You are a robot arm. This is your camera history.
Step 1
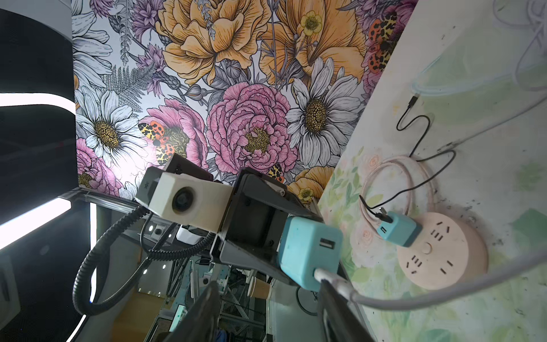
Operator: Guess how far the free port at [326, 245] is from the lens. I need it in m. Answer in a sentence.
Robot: I'd estimate 0.124 metres.
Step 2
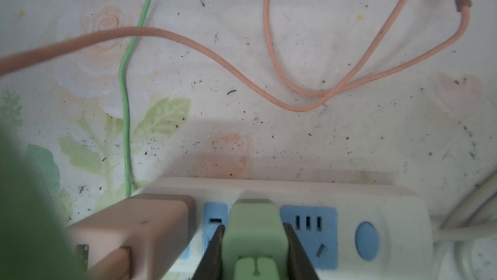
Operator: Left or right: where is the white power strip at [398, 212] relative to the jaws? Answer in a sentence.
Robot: For the white power strip at [398, 212], it's right.
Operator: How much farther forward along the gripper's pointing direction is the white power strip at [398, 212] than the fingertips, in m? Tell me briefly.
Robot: Looks like 0.016 metres.
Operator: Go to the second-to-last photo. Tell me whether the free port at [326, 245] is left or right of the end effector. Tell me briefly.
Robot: My answer: right.
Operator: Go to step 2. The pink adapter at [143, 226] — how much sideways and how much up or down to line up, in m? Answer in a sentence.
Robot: I'd say 0.046 metres left and 0.018 metres up.
